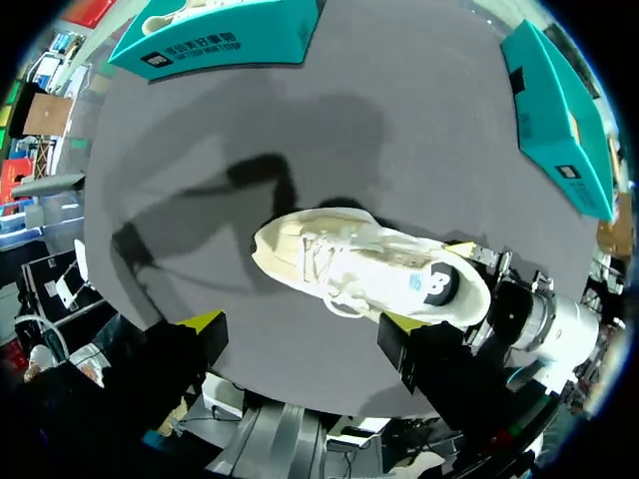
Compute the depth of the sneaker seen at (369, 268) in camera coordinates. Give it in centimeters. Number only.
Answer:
18.7
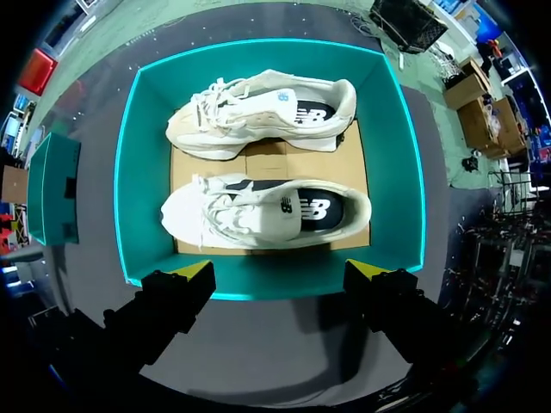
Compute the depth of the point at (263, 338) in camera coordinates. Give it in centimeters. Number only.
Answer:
28.5
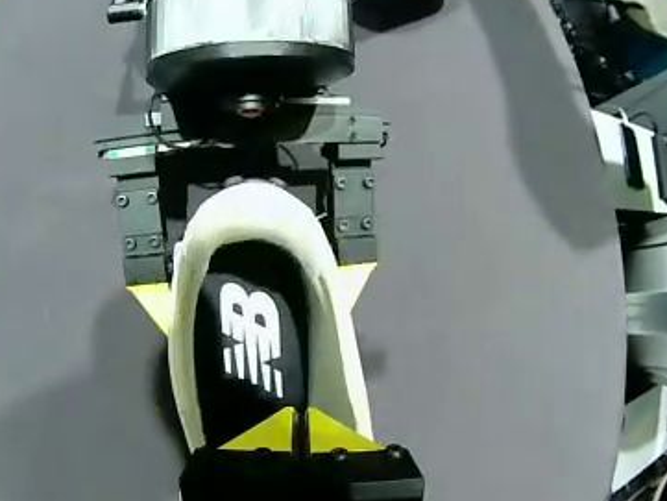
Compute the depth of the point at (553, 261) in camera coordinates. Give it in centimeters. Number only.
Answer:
29.3
